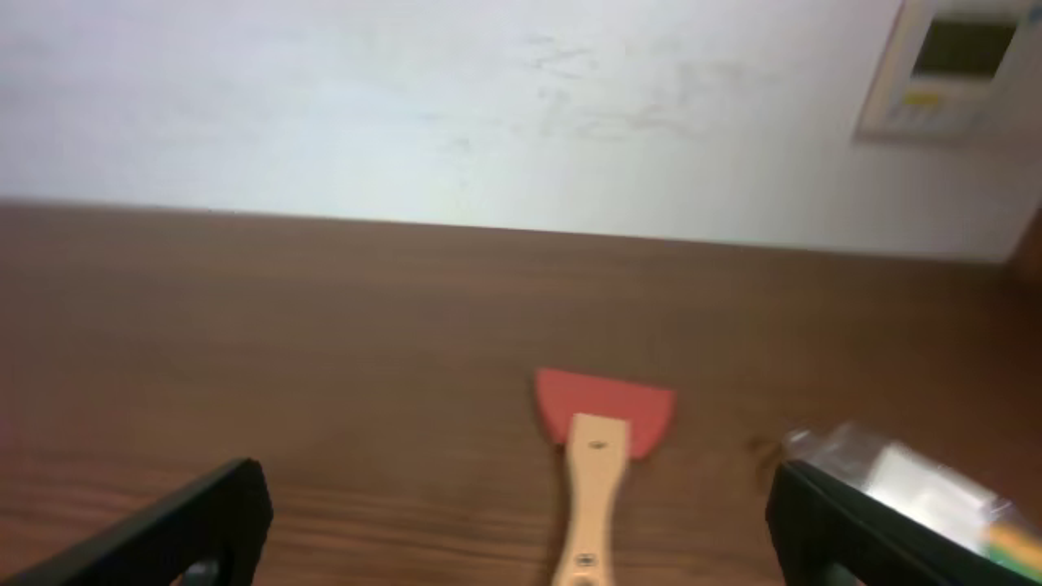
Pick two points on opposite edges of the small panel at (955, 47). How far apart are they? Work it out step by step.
Physical size ≈ 7.8 cm
Edge pixels: (924, 45), (1005, 51)
Size in pixels = √((1005 − 924)² + (51 − 45)²) = 81 px
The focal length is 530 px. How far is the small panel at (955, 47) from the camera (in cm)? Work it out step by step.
Depth = focal length × physical size / size in pixels = 530 × 7.8 / 81 = 51.0 cm
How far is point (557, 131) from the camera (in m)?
0.576
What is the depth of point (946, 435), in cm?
36.1
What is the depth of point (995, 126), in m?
0.550
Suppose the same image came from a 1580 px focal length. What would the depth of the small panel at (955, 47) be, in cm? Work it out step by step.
Depth = focal length × physical size / size in pixels = 1580 × 7.8 / 81 = 152.1 cm
